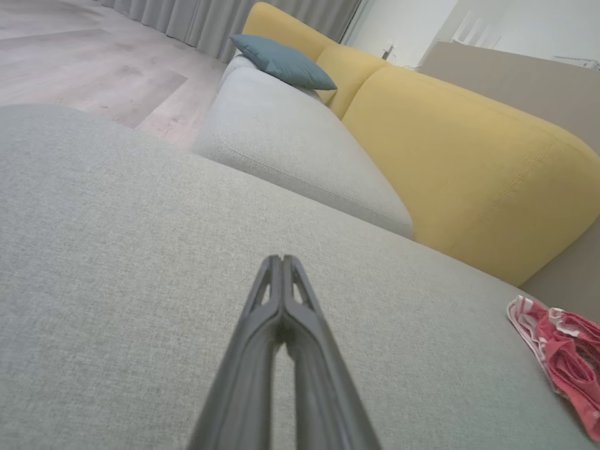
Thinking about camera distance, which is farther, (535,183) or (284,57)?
(284,57)

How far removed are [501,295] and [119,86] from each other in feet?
5.707

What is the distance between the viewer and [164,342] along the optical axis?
0.596ft

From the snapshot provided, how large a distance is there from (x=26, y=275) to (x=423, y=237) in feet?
2.632

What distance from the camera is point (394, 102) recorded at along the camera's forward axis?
1.215 meters

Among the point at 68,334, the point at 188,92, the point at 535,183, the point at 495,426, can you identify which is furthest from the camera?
the point at 188,92

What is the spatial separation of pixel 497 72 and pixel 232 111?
1104mm

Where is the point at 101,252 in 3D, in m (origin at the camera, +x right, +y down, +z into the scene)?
(-0.144, 0.020, 0.210)

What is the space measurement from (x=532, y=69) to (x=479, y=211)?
75.9 centimetres

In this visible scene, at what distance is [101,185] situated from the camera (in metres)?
0.269

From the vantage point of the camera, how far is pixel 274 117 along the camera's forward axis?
819 mm

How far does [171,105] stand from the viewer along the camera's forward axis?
5.179ft

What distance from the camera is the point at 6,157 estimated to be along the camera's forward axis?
0.807ft

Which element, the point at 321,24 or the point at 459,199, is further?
the point at 321,24

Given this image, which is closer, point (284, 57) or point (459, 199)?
point (459, 199)

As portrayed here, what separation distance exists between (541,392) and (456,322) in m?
0.115

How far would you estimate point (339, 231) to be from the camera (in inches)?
16.48

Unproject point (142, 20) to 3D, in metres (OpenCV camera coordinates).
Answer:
(-1.600, -2.095, 3.034)

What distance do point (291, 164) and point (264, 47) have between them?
1.258 m

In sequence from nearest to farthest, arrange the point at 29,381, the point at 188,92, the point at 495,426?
the point at 29,381, the point at 495,426, the point at 188,92

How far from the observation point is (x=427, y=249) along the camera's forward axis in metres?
0.545

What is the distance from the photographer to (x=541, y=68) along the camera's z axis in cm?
106.2

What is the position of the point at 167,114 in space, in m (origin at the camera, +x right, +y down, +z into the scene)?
(-0.640, -0.536, 1.458)
